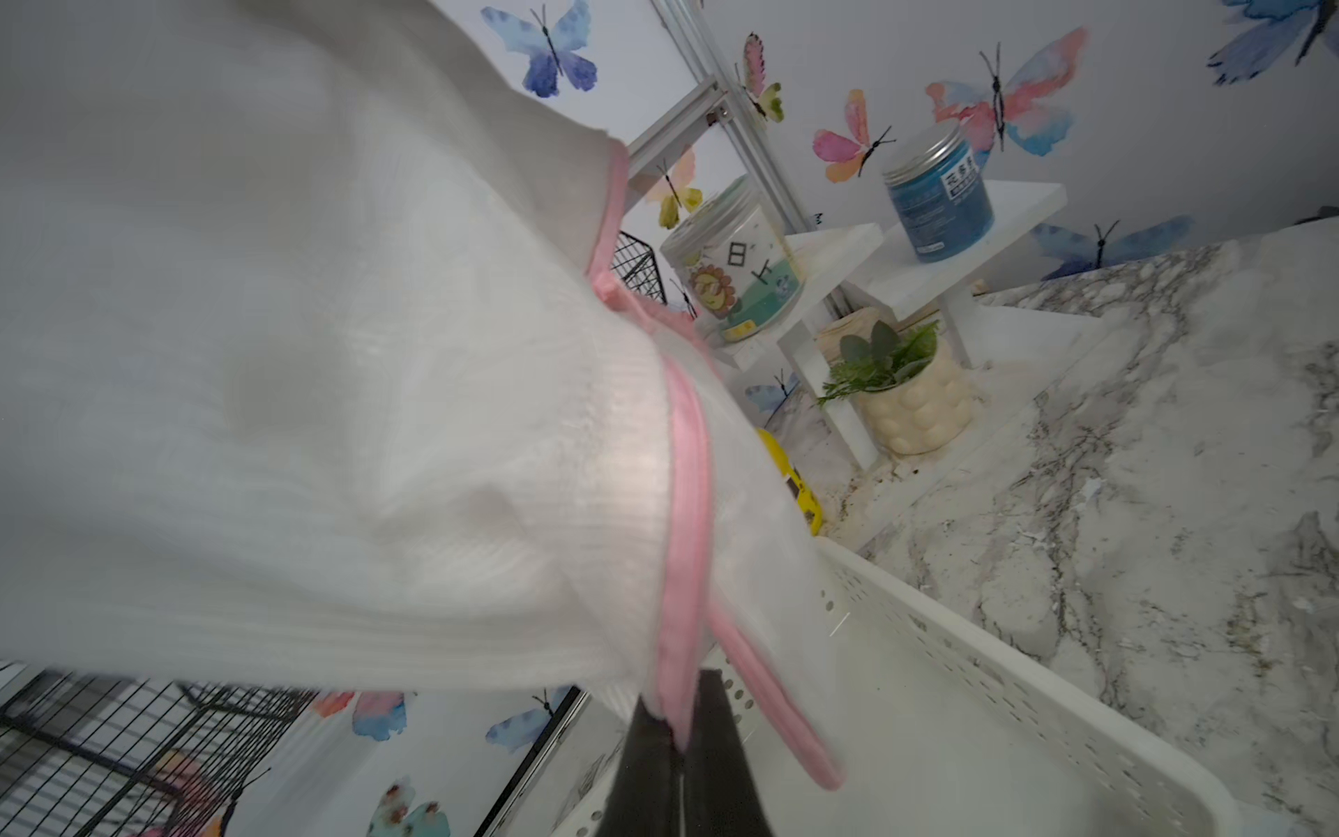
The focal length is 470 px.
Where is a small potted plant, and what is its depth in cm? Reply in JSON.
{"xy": [899, 376], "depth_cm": 42.9}
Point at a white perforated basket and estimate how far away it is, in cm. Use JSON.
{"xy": [983, 748], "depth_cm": 29.0}
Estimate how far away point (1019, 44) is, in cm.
48.1
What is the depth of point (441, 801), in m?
0.518
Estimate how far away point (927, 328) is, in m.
0.388
